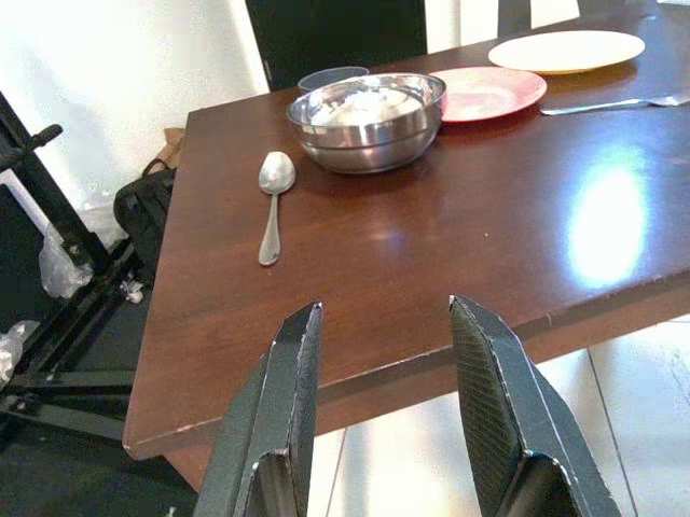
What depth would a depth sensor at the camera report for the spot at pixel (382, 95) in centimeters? Approximately 47.4 cm.
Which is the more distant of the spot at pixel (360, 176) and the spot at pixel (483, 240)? The spot at pixel (360, 176).
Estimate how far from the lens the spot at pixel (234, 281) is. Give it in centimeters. Approximately 34.6 cm.
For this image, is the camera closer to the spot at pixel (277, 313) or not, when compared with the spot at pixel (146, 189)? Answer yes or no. Yes.
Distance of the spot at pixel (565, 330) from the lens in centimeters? Approximately 27.0 cm.
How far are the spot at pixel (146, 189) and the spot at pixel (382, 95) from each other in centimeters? Approximately 105.5 cm.
